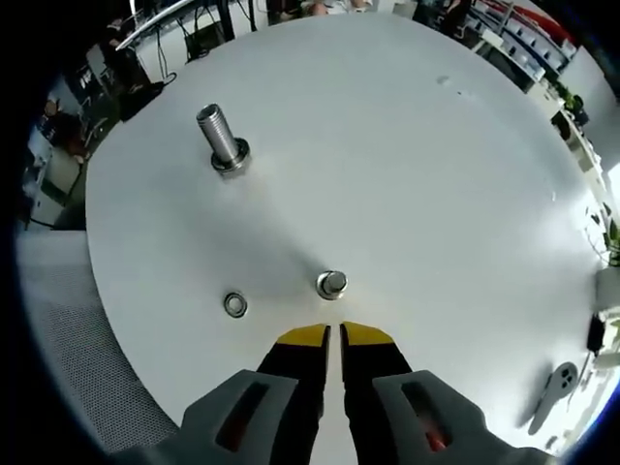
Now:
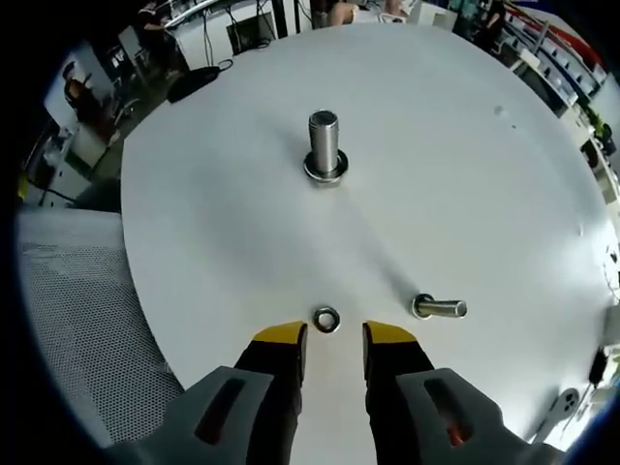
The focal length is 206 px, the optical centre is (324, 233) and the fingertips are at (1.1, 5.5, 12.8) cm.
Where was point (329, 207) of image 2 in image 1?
[238, 194]
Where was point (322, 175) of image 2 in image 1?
[226, 165]
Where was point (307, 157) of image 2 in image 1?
[213, 150]
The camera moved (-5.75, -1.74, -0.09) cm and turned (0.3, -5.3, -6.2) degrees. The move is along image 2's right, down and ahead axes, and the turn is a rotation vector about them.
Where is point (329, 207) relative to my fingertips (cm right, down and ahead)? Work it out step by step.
In image 1: (238, 194)
Lens distortion: too large to triangulate
Depth ≈ 16.5 cm
Right of the camera = (x - centre x) * depth / focal length = (329 - 324) * 16.5 / 206 = 0.4 cm
Down from the camera = (y - centre y) * depth / focal length = (207 - 233) * 16.5 / 206 = -2.1 cm
Offset = (right, down, depth) - fingertips = (0.4, -2.1, 16.5) - (1.1, 5.5, 12.8) = (-0.7, -7.6, 3.7) cm
Would the fingertips close on that exact spot? no
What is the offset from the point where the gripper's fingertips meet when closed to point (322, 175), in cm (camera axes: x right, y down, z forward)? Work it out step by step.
In image 1: (226, 165)
Lens distortion: too large to triangulate
Depth ≈ 15.6 cm
Right of the camera = (x - centre x) * depth / focal length = (322 - 324) * 15.6 / 206 = -0.2 cm
Down from the camera = (y - centre y) * depth / focal length = (175 - 233) * 15.6 / 206 = -4.4 cm
Offset = (right, down, depth) - fingertips = (-0.2, -4.4, 15.6) - (1.1, 5.5, 12.8) = (-1.3, -9.9, 2.8) cm
Would the fingertips close on that exact spot? no
